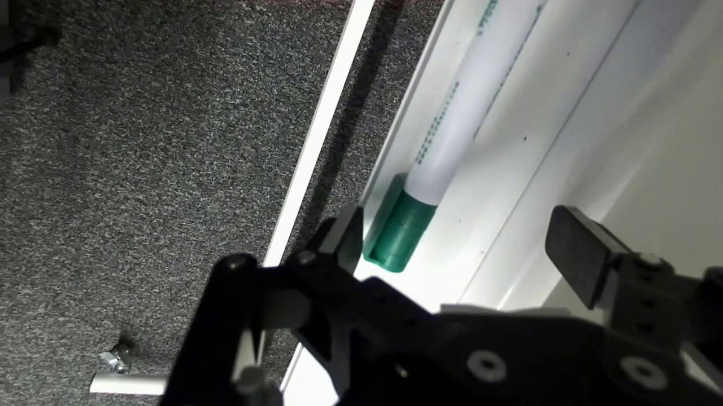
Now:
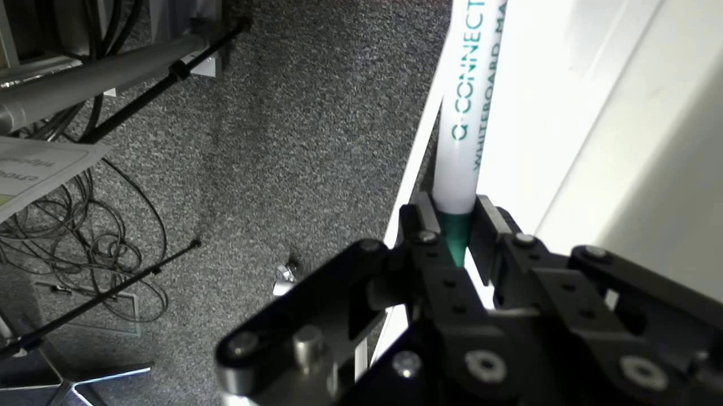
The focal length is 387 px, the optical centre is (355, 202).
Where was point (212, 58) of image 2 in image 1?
out of view
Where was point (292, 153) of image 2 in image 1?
[123, 208]
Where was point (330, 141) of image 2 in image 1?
[177, 196]
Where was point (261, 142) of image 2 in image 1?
[77, 193]
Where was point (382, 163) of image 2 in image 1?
[246, 224]
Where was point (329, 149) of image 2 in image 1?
[176, 205]
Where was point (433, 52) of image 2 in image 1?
[308, 103]
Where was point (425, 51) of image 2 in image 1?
[298, 101]
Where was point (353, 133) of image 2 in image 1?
[209, 187]
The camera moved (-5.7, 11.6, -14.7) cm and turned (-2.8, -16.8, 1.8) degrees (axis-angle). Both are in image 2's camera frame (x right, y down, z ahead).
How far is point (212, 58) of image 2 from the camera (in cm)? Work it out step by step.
Same point in image 1: out of view, so can't triangulate
Estimated depth ~ 89.3 cm
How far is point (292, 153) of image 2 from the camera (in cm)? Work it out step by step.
Same point in image 1: (123, 208)
Lens distortion: small
Corrected for the turn = (123, 208) rotated by (2.8, 16.8, -1.8) degrees = (257, 194)
Parallax in y = 194 - 153 = 41 px
Pixels from centre = 194 - 202 = -8 px
Depth = (focal length * move down - pixels from centre * move ahead) / parallax = (387 * 11.6 - (-8) * (-14.7)) / 41 = (4489.2 - 117.6) / 41 = 4371.6 / 41 = 106.6 cm
